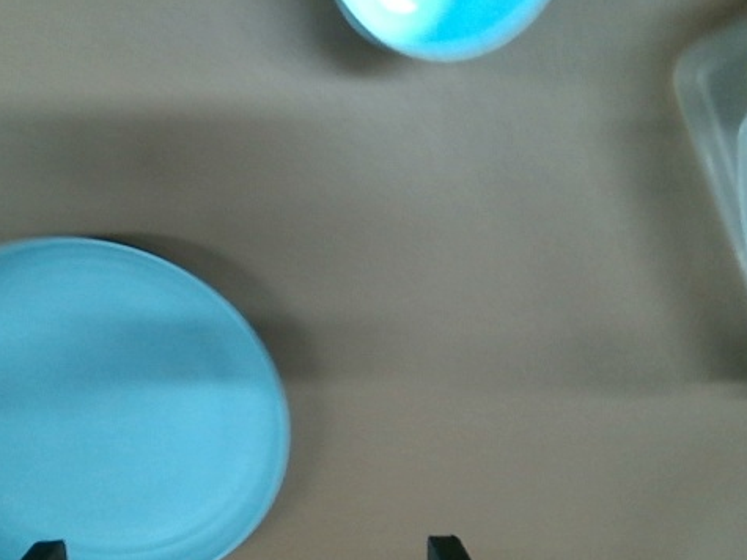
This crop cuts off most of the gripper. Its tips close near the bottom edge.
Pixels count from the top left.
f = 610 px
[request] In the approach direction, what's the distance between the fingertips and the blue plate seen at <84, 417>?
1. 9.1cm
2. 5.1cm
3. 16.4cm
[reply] 3
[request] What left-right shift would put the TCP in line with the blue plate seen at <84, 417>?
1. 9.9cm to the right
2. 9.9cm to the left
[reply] 2
